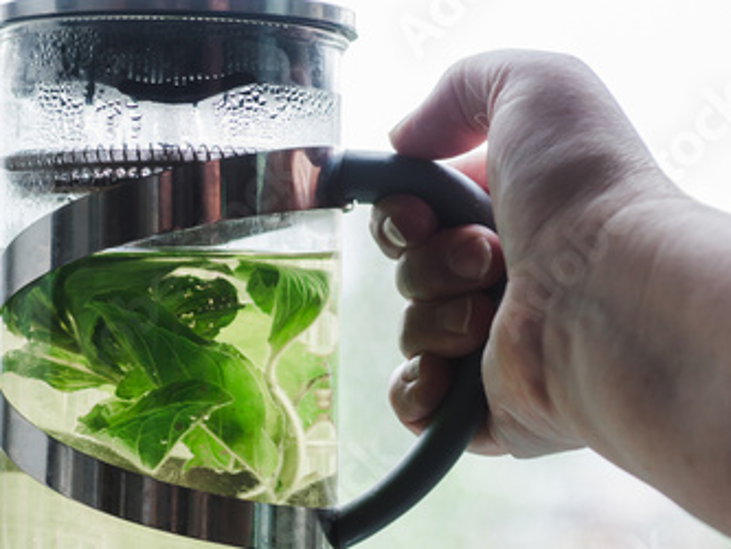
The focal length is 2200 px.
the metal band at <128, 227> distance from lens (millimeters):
600
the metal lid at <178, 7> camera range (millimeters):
595
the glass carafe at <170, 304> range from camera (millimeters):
602
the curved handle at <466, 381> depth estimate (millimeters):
654
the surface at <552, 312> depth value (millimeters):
635
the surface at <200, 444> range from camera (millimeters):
606
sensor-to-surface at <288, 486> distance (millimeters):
620
